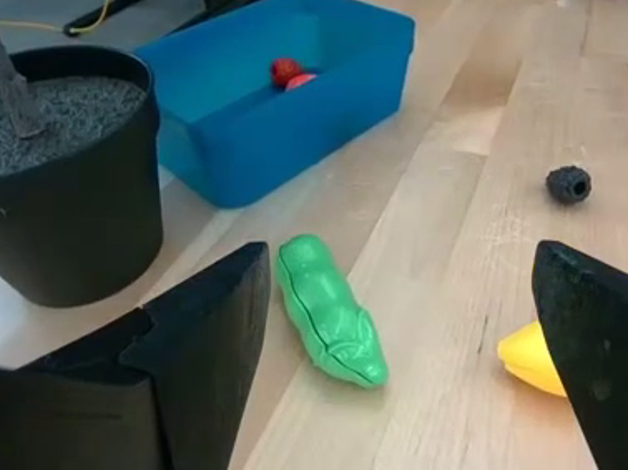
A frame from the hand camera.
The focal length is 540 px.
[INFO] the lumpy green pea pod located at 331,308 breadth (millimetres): 30
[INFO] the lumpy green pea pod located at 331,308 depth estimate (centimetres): 23.4
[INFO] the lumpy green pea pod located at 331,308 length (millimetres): 79
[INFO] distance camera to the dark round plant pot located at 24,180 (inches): 8.1
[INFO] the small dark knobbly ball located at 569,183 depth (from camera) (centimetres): 31.2
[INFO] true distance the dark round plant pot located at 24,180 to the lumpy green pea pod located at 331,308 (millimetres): 133
